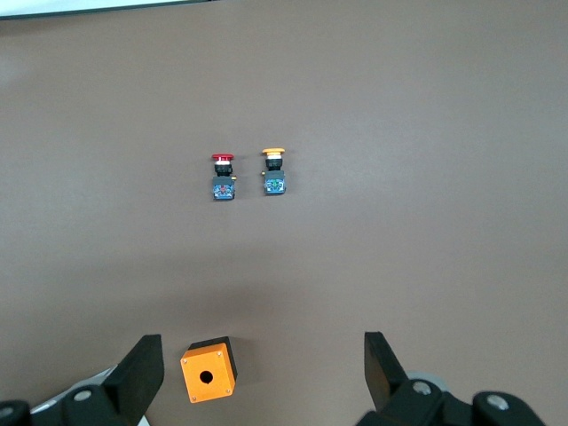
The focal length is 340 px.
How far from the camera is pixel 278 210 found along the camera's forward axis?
2.000 feet

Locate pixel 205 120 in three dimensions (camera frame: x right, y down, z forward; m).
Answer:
(-0.142, -0.166, 0.605)

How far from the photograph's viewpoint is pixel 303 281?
61.3 centimetres

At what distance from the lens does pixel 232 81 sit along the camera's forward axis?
0.601 metres

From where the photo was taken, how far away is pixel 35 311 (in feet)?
2.039

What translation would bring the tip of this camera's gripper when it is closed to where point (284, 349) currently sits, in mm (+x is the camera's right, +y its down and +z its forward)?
(8, 184, 455)

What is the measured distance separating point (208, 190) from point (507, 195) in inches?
20.83

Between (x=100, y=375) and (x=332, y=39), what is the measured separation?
2.360 feet

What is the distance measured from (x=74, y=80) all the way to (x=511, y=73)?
2.529 feet

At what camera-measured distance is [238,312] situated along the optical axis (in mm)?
617

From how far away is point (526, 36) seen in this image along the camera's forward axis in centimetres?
58.9

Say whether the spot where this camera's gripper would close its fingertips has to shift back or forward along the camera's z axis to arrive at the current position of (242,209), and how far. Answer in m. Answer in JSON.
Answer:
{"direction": "forward", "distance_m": 0.447}

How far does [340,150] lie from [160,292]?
1.345 feet

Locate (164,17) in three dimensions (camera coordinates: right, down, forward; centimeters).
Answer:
(-21.4, -34.7, 59.9)

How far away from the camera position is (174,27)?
599 millimetres

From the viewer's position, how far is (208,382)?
1.849 ft

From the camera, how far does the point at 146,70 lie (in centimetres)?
60.3

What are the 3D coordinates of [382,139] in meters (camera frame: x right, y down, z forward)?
(0.168, -0.131, 0.602)

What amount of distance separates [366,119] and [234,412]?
579mm

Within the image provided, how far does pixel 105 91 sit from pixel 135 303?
0.384 m

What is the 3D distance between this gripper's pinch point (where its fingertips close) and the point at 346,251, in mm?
462

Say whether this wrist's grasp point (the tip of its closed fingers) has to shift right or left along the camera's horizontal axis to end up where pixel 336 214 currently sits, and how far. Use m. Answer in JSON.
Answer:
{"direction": "right", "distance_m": 0.100}
